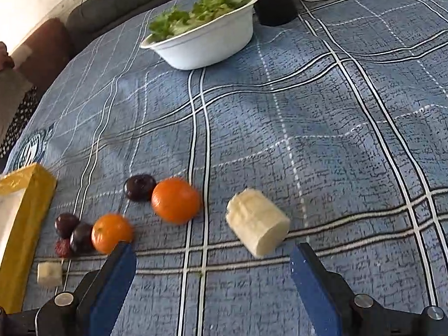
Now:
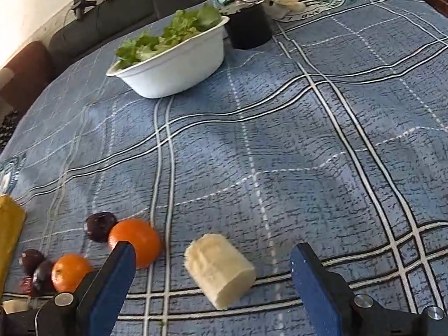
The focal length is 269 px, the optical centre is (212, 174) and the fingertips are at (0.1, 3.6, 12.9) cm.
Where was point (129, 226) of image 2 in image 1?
[168, 186]
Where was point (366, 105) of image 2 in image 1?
[386, 82]
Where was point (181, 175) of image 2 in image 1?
[216, 140]
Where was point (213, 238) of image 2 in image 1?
[252, 192]
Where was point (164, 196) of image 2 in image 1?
[201, 159]
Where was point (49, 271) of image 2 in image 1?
[88, 231]
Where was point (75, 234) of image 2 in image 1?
[111, 197]
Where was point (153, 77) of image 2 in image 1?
[187, 50]
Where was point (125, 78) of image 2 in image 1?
[159, 50]
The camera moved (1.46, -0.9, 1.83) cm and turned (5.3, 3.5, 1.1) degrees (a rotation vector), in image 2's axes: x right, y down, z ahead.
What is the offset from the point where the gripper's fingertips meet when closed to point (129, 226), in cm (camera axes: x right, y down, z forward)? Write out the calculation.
Same point in image 1: (168, 186)
Lens distortion: too large to triangulate
Depth by eye ~ 16.8 cm
Right of the camera ~ -5.4 cm
Down from the camera ~ 3.4 cm
Offset = (right, down, depth) - fingertips = (-5.4, 3.4, 16.8) - (0.1, 3.6, 12.9) = (-5.5, -0.2, 3.9) cm
Between the fingers? no
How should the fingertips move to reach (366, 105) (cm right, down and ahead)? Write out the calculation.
Same point in image 1: (386, 82)
Lens distortion: too large to triangulate
Depth by eye ~ 17.0 cm
Right of the camera ~ 11.4 cm
Down from the camera ~ -5.1 cm
Offset = (right, down, depth) - fingertips = (11.4, -5.1, 17.0) - (0.1, 3.6, 12.9) = (11.3, -8.7, 4.1) cm
Between the fingers? no
